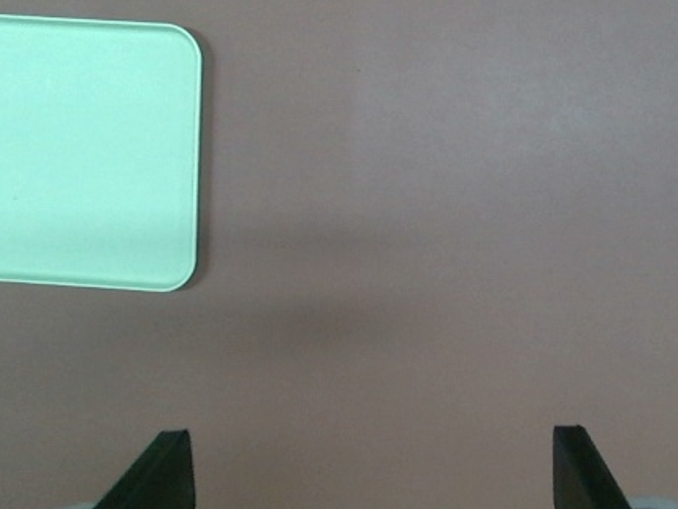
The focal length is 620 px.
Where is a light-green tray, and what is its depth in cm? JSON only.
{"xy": [53, 127], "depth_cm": 61.0}
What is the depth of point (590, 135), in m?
0.602
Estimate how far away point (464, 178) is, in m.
0.609
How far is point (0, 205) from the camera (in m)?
0.617
